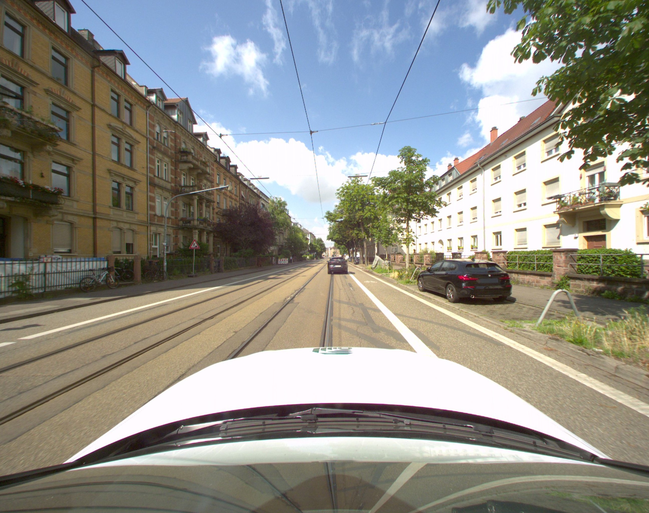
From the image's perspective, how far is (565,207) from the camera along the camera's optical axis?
577 inches

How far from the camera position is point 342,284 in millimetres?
13694

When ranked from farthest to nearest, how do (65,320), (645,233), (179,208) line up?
(179,208) > (645,233) > (65,320)

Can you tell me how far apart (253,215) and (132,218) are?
14809 millimetres

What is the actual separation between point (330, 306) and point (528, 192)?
64.6 feet

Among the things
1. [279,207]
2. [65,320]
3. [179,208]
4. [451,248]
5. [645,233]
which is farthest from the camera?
[279,207]

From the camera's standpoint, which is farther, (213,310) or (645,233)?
(645,233)

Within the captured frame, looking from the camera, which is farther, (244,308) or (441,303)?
(441,303)

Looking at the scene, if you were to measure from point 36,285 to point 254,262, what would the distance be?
24998 millimetres

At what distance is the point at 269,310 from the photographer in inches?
277

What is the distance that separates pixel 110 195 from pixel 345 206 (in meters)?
26.1

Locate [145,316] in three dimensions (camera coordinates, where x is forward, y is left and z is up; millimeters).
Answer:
(6395, 4846, -1599)

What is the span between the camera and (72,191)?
16.2 metres

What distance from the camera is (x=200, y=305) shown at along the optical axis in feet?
25.9

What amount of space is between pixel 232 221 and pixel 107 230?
13.2 m

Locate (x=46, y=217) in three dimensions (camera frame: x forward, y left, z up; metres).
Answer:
(14.31, 16.67, 2.21)

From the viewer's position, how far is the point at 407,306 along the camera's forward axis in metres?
7.51

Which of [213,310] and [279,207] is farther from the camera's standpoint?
[279,207]

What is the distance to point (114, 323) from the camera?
5800 millimetres

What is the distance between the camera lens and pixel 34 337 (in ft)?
16.0

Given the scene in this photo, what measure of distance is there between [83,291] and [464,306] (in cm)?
1546

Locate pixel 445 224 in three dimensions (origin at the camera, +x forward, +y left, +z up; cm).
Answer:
(3239, -1548, 405)

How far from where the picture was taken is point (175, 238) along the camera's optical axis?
26.3m
